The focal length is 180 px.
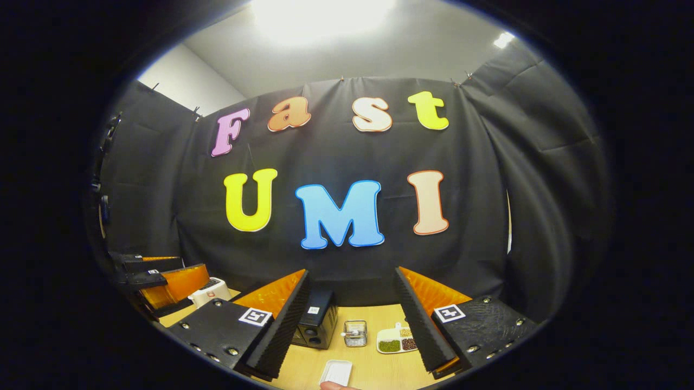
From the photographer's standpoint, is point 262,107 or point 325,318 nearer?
point 325,318

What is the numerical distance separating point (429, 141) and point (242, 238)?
993 millimetres

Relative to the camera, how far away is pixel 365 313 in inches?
22.46

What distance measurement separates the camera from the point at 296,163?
705 mm

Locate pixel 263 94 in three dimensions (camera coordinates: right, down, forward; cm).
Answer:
(-49.7, -69.8, 75.6)

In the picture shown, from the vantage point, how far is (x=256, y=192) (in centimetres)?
70.0

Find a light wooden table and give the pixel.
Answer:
(374,368)

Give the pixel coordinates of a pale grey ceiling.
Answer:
(347, 59)

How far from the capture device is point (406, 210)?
0.66 meters

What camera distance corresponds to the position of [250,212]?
69.3 centimetres

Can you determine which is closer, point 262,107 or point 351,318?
point 351,318

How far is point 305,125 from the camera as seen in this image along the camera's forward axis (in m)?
0.72

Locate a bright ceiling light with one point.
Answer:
(320, 16)

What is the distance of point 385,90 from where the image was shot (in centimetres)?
72.6

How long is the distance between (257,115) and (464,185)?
109.5 cm

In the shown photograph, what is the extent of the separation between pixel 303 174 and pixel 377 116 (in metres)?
0.45

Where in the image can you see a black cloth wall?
[347, 271]

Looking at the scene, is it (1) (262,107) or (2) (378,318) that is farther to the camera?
(1) (262,107)

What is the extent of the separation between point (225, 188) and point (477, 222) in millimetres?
1177

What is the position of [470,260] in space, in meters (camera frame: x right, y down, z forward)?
(0.542, 0.311, 0.585)

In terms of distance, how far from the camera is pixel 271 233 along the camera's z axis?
684 millimetres
